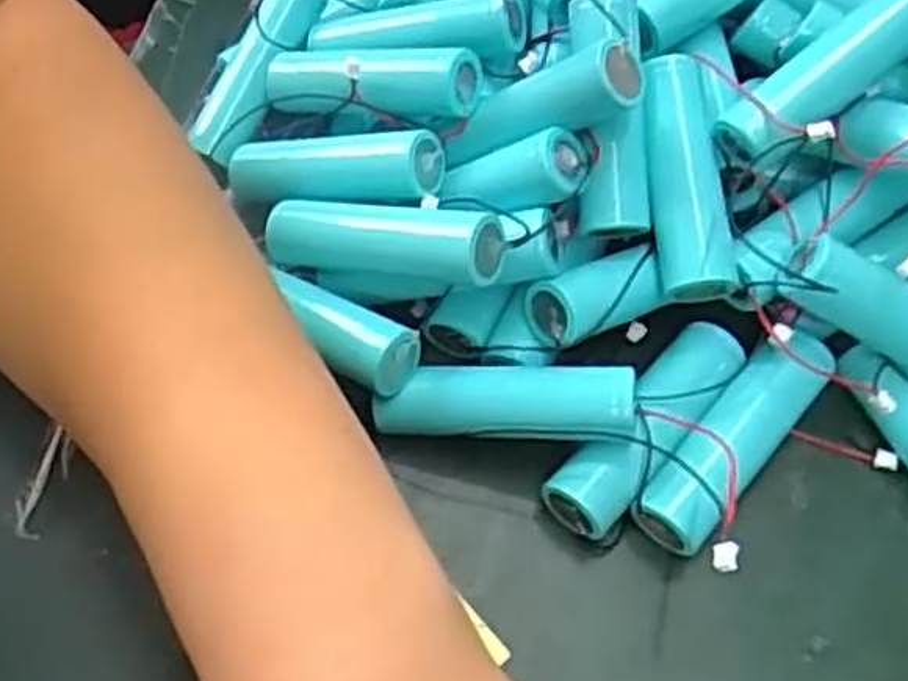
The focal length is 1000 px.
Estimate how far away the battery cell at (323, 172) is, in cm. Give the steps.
Edges: (227, 180), (446, 164)
Real size ≈ 6.2 cm
Size in the image = √((446 − 227)² + (180 − 164)²) = 220 px
Distance from the camera = focal length × real size ÷ size in the image = 1000 × 6.2 ÷ 220 = 28.2 cm
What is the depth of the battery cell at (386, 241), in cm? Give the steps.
Edges: (264, 233), (506, 250)
Real size ≈ 6.3 cm
Size in the image = √((506 − 264)² + (250 − 233)²) = 243 px
Distance from the camera = focal length × real size ÷ size in the image = 1000 × 6.3 ÷ 243 = 25.9 cm
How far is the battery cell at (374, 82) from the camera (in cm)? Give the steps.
Edges: (264, 86), (483, 86)
Real size ≈ 6.2 cm
Size in the image = 483 − 264 = 219 px
Distance from the camera = focal length × real size ÷ size in the image = 1000 × 6.2 ÷ 219 = 28.3 cm
